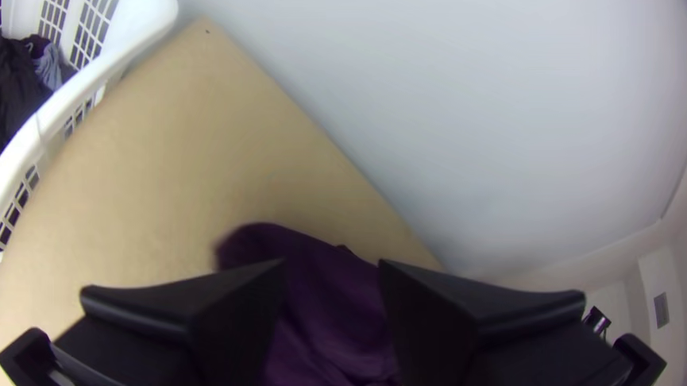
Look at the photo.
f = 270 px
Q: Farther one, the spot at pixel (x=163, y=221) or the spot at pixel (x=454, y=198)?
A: spot at pixel (x=454, y=198)
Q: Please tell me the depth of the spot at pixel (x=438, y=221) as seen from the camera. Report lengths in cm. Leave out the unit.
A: 82.7
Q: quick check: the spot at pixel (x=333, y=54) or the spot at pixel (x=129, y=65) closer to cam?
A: spot at pixel (x=129, y=65)
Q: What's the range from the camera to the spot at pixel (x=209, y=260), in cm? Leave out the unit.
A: 22.6
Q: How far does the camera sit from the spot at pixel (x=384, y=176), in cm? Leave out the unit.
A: 68.9
